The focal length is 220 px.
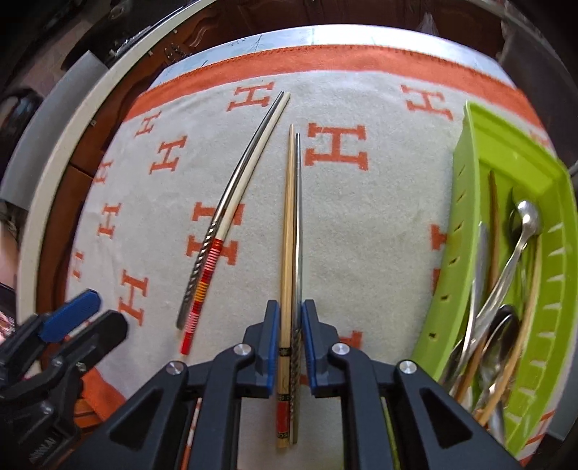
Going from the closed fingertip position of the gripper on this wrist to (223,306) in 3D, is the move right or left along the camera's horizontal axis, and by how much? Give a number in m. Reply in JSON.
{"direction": "left", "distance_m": 0.046}

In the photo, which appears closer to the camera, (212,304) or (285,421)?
(285,421)

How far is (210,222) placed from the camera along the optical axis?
0.160 m

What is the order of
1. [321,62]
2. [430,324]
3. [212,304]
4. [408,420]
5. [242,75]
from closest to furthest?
[408,420] → [430,324] → [212,304] → [321,62] → [242,75]

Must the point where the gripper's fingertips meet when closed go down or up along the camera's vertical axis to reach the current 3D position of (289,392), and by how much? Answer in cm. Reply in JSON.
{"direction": "down", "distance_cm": 5.0}

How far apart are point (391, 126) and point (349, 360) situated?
166mm

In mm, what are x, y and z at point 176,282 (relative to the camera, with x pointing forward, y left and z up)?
(156, 88, -26)

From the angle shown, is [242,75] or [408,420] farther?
[242,75]

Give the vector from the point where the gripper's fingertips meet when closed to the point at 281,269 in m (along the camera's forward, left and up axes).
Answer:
(0.008, 0.006, 0.024)

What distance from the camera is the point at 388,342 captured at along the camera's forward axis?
0.370ft

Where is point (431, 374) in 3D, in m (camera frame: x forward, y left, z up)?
(0.068, -0.059, -0.053)

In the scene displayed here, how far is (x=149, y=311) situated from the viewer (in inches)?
6.22

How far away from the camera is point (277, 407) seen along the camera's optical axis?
0.113 metres

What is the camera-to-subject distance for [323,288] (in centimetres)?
13.0

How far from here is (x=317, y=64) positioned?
17.9 centimetres

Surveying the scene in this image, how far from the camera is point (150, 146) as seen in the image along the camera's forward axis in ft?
0.698

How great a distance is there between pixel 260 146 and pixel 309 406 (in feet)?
0.630

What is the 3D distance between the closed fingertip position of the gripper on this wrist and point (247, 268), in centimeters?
4.0

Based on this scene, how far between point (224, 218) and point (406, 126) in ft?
0.528

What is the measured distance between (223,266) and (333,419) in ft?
0.420

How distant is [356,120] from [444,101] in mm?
103

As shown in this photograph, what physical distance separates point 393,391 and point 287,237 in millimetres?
105

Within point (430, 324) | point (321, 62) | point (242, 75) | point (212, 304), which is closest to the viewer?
point (430, 324)

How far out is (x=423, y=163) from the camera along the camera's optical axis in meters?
0.130

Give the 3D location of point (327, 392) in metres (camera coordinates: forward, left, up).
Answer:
(0.067, -0.014, -0.051)

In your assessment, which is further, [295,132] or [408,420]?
[295,132]

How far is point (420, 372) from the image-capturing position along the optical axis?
0.199 feet
